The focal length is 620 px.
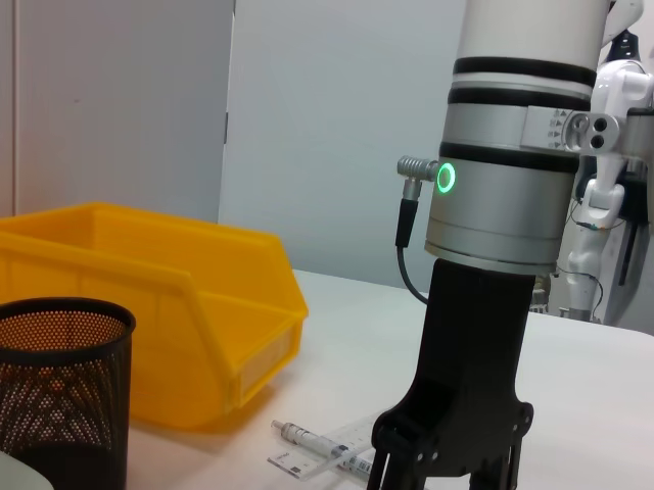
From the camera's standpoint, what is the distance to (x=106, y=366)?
32.6cm

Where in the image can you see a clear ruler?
(295, 461)

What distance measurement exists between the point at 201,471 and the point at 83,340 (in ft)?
0.366

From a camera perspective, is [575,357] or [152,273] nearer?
[152,273]

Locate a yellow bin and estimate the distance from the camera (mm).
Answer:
(183, 306), 405 mm

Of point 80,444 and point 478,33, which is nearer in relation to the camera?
point 478,33

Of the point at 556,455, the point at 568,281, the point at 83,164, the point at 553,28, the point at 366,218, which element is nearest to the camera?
the point at 553,28

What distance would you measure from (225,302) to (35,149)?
20.6cm

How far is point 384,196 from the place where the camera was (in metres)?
0.892

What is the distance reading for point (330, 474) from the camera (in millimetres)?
409

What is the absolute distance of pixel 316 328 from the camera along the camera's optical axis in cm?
66.2

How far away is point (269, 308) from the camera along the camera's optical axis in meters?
0.526

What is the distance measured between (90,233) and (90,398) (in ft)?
0.896

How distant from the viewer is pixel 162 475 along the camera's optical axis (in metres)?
0.391

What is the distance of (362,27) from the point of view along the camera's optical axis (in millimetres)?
836

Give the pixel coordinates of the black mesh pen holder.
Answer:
[56, 388]

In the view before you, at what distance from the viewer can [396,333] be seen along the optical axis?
672 millimetres

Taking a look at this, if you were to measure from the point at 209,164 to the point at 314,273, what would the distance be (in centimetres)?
20.7

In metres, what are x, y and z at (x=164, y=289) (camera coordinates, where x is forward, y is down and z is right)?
(0.407, 0.028, -0.101)

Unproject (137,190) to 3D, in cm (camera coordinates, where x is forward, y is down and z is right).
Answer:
(69.2, -6.3, -20.2)
